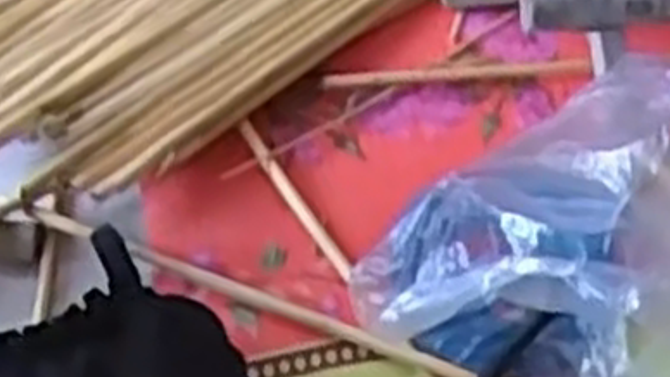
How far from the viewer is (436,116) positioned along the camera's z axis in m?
0.998

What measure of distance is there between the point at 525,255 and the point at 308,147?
0.280 meters

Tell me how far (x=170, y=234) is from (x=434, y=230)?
0.226 metres

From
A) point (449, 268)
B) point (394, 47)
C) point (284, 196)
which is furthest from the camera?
point (394, 47)

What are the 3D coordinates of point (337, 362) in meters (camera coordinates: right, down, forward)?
(0.002, 0.112, 0.843)

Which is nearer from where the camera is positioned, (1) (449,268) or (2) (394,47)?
(1) (449,268)

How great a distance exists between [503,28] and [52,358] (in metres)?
0.495

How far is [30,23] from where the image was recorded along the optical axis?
108.5 centimetres

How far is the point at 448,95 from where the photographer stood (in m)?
1.003

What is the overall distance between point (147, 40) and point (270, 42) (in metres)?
0.097

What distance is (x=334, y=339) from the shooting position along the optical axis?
846 millimetres

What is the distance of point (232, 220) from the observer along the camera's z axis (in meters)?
0.928

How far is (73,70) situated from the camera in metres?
1.026

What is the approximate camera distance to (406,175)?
3.121 feet

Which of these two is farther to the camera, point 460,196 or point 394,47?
point 394,47

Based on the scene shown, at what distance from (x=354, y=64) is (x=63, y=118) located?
0.736 feet

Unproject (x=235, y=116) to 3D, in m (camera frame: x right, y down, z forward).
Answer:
(-0.072, -0.053, 0.967)

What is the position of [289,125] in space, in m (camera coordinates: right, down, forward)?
(-0.033, -0.047, 0.970)

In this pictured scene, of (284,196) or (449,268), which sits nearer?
(449,268)

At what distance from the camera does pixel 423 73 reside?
1.008 metres

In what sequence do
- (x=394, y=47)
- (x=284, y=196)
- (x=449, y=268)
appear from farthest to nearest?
(x=394, y=47) > (x=284, y=196) > (x=449, y=268)

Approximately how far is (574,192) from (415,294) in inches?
4.46

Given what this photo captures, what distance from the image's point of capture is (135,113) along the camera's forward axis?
3.176 ft
